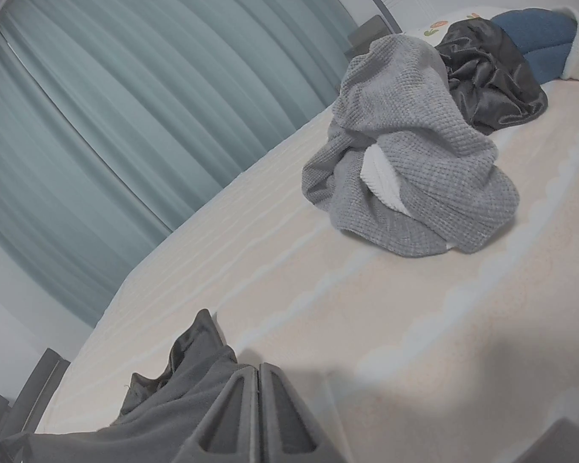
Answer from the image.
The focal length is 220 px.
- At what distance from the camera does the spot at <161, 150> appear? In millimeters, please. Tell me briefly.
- 1124mm or so.
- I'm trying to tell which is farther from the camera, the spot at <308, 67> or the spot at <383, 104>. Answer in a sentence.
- The spot at <308, 67> is the farther one.
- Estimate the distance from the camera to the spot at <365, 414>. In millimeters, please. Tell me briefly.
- 85mm.
